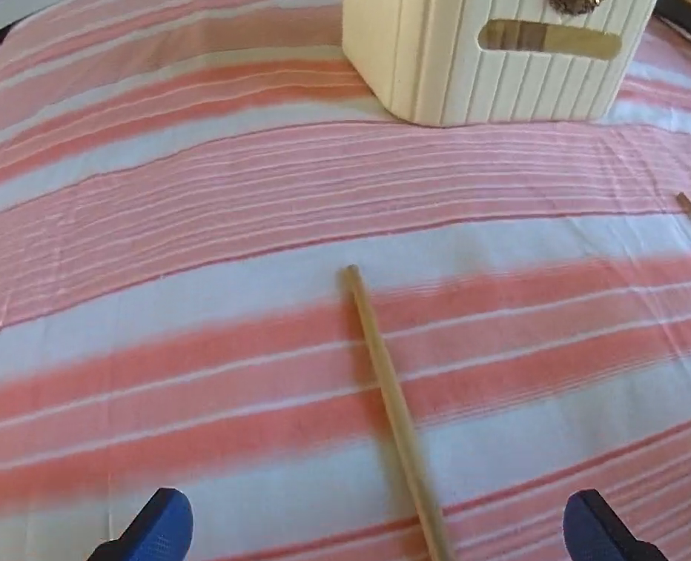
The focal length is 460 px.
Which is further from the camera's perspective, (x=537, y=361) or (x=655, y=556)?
(x=537, y=361)

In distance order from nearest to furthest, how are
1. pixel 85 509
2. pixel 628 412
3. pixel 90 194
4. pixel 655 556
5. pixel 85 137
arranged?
1. pixel 655 556
2. pixel 85 509
3. pixel 628 412
4. pixel 90 194
5. pixel 85 137

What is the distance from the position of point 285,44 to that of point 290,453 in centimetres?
27.7

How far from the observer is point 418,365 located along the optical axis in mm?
151

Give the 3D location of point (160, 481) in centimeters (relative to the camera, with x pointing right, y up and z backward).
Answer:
(-6.0, -6.0, -12.6)

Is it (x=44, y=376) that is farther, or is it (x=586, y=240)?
(x=586, y=240)

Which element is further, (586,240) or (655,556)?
(586,240)

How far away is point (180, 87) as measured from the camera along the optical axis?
26.0cm

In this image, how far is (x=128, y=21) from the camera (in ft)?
1.171

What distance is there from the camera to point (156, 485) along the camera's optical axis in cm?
12.5

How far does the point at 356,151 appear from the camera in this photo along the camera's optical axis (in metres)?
0.219

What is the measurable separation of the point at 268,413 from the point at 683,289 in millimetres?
195

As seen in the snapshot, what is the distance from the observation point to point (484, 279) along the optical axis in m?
0.174

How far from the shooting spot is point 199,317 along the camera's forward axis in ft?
0.530

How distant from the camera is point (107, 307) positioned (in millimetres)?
165

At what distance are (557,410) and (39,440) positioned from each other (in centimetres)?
18.6

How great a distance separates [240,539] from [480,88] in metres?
0.228

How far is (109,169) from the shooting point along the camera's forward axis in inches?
8.47

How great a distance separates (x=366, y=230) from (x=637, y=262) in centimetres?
12.7

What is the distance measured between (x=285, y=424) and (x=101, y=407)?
0.222 feet

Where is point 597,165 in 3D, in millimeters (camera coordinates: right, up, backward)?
(140, 71, -227)

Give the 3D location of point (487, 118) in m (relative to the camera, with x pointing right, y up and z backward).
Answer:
(0.076, 0.093, -0.237)

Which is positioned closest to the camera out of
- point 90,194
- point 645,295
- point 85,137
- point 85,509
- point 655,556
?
point 655,556
